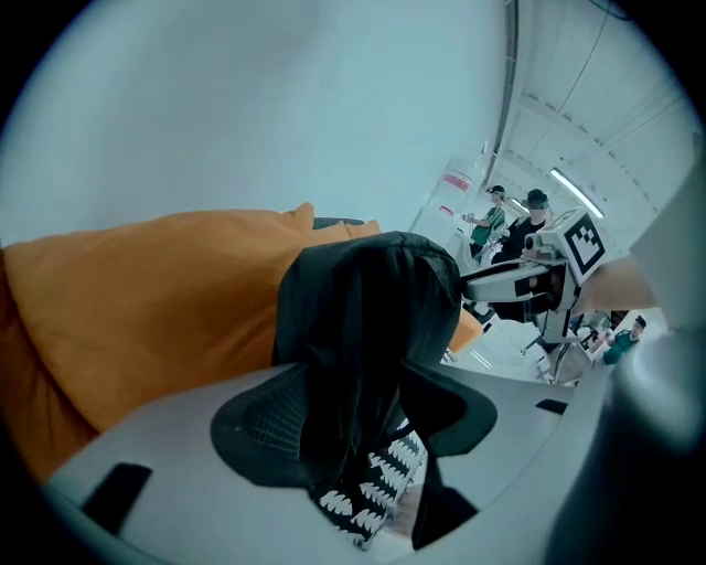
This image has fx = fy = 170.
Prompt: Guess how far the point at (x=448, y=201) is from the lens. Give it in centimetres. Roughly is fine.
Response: 103 cm

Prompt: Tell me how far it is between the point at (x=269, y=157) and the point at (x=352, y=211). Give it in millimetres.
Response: 369 mm

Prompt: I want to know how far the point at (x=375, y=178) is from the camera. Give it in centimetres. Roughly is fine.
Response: 57 cm

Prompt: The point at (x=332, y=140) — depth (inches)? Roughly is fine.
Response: 14 in

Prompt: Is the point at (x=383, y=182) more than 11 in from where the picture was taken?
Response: yes

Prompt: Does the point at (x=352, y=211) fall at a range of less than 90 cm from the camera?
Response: yes

